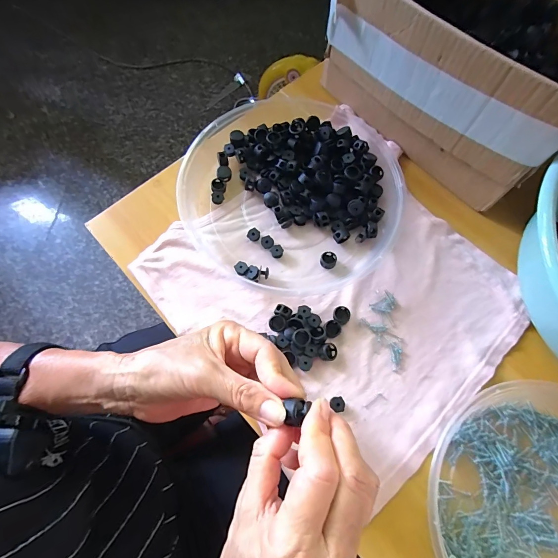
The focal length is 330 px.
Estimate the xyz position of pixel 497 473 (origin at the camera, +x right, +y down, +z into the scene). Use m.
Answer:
(0.194, 0.173, 0.294)

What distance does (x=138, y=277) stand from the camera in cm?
34.2

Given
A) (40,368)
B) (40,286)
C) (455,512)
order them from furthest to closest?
(40,286) → (455,512) → (40,368)

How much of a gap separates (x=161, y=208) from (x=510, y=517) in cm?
45.0

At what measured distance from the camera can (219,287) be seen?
34.5 centimetres

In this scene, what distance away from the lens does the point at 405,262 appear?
0.359 meters

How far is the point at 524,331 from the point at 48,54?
4.969ft

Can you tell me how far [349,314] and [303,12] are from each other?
4.422 feet

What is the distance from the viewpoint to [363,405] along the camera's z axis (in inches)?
12.30

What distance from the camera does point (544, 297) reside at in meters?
0.329

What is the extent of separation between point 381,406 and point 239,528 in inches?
6.92

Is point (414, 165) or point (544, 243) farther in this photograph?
point (414, 165)

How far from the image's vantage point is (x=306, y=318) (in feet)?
1.083

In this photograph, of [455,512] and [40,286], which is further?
[40,286]

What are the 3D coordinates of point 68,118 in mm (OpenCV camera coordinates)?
(-656, -497, 1027)

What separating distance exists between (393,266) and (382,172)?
0.360ft

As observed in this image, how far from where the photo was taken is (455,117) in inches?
12.54

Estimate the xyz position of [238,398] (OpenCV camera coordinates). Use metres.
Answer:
(-0.026, 0.076, 0.210)

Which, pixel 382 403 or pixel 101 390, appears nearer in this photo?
pixel 101 390

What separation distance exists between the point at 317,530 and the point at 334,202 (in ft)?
0.975

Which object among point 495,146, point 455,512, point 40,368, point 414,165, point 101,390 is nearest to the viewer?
point 101,390

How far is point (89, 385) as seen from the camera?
240 mm

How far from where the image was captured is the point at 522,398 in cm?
31.0
